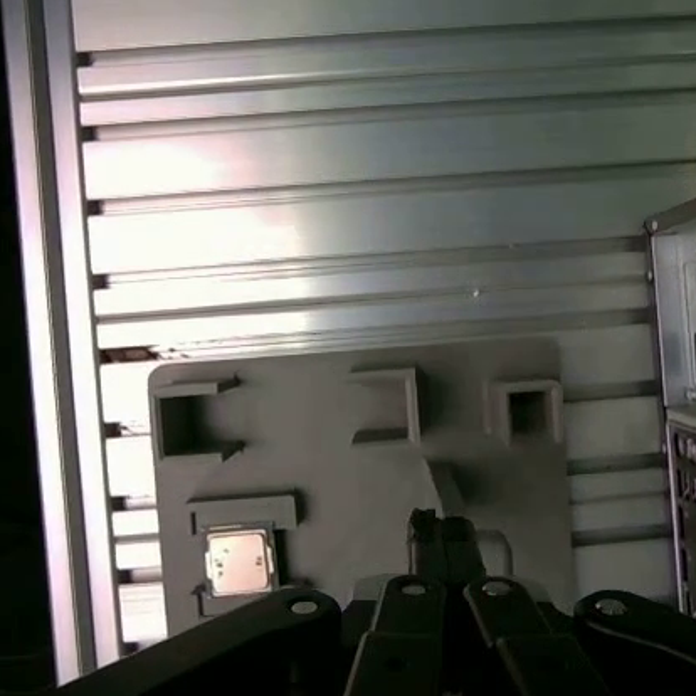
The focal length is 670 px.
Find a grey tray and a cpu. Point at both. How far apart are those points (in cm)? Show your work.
Grey tray: at (365, 481), depth ≈ 35.4 cm
Cpu: at (241, 560), depth ≈ 34.0 cm
Difference in the image plane ≈ 7.3 cm
Depth difference = 35.4 - 34.0 = 1.4 cm
Straight-line distance = √(difference in the image plane² + depth difference²) = √(7.3² + 1.4²) = 7.4 cm
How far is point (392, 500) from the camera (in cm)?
35.4
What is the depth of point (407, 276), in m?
0.36
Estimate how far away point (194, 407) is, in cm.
35.2
